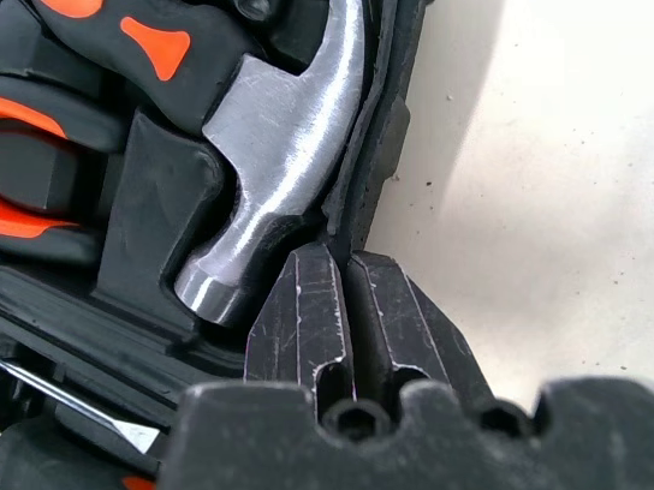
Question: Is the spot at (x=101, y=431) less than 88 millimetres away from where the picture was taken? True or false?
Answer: False

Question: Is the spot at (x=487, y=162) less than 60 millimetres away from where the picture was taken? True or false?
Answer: False

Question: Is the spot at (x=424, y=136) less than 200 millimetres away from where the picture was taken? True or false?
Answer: True

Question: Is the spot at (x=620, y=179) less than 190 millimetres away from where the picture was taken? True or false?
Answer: True

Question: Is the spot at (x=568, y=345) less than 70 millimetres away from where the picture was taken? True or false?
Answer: False

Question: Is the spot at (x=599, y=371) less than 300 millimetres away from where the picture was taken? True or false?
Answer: True

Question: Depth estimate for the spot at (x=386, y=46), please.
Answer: Approx. 100 millimetres

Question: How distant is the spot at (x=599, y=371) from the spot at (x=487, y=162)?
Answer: Approx. 57 millimetres

